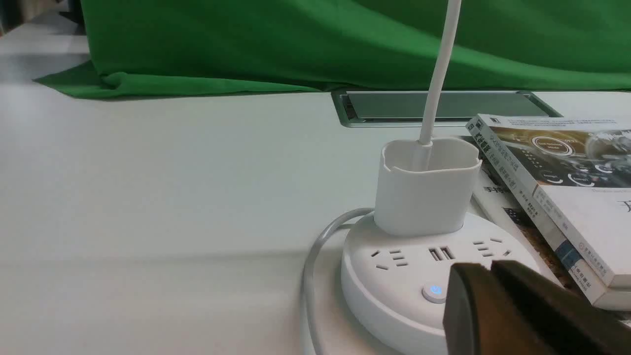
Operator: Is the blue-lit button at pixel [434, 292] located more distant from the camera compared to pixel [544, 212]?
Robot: Nope.
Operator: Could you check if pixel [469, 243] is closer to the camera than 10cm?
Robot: Nope.
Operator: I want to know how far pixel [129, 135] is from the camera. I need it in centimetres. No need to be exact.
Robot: 53
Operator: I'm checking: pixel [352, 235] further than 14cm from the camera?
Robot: Yep.
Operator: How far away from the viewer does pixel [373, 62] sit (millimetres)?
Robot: 635
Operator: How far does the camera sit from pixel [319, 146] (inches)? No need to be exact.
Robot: 20
